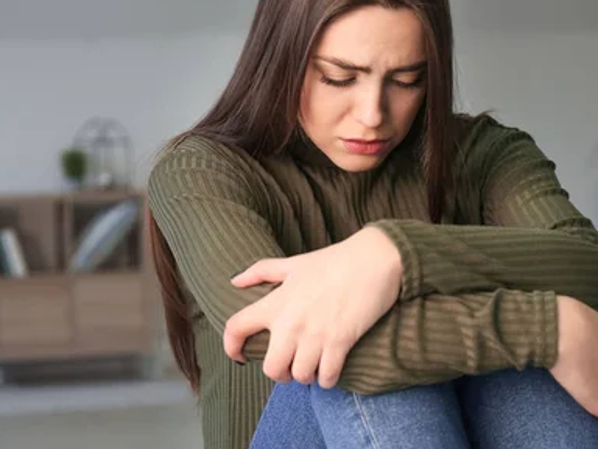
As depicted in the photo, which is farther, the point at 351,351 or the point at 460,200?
the point at 460,200

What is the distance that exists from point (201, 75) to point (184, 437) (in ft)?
6.68

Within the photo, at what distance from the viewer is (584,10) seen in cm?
650

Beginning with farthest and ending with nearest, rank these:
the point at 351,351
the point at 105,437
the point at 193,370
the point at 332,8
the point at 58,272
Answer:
1. the point at 58,272
2. the point at 105,437
3. the point at 193,370
4. the point at 332,8
5. the point at 351,351

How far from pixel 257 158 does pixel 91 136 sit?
4.29 meters

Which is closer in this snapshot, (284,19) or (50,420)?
(284,19)

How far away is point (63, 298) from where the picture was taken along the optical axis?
5346 millimetres

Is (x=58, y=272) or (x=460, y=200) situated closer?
(x=460, y=200)

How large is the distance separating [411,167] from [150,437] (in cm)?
292

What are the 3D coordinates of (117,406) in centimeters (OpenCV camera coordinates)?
(-67, 67, 494)

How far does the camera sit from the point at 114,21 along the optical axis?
5.78 metres

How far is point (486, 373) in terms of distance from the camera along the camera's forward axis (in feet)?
3.94

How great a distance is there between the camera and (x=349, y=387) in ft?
3.75

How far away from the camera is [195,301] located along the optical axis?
5.11 feet

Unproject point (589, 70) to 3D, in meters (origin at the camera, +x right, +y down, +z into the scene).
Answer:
(1.41, -0.74, 6.56)

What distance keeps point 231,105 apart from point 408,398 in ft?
1.71

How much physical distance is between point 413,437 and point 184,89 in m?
4.82

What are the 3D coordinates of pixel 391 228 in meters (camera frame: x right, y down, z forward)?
(0.08, 0.00, 1.21)

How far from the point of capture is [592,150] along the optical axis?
658 cm

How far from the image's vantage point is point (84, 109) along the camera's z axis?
5728 mm

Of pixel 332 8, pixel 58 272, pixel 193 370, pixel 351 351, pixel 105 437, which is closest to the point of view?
pixel 351 351

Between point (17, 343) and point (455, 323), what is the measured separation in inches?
171

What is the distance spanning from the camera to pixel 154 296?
5.51 meters
